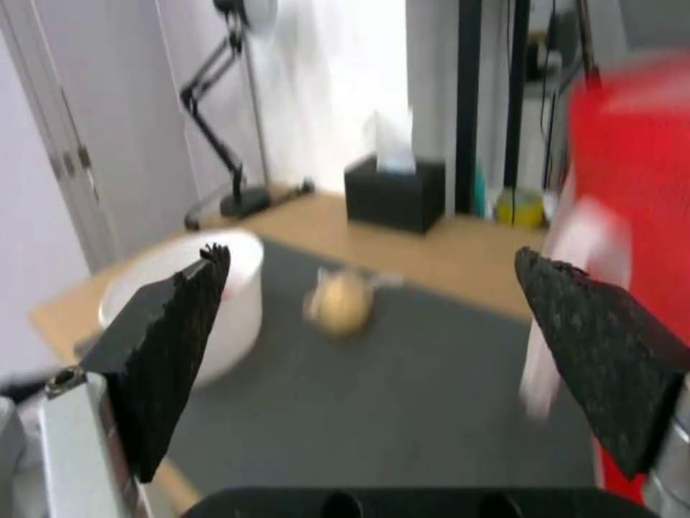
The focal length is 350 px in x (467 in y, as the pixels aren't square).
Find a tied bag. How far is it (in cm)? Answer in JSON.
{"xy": [339, 306], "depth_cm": 52.3}
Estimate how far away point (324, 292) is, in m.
0.536
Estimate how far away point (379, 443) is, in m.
0.396
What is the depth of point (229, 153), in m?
1.006
